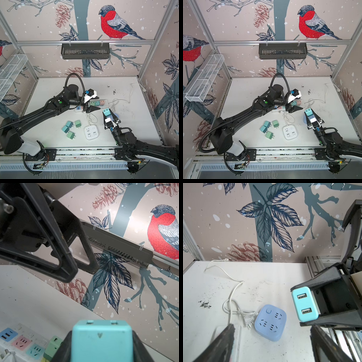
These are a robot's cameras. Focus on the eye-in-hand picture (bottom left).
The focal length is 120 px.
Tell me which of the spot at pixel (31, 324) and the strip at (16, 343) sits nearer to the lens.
strip at (16, 343)
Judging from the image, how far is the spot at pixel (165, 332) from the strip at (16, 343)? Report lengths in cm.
65.9
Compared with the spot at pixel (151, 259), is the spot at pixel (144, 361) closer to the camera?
yes
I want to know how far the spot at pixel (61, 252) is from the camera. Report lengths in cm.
10.0
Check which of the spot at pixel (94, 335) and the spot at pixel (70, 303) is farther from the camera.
spot at pixel (70, 303)
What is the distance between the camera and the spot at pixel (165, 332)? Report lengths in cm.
59.6
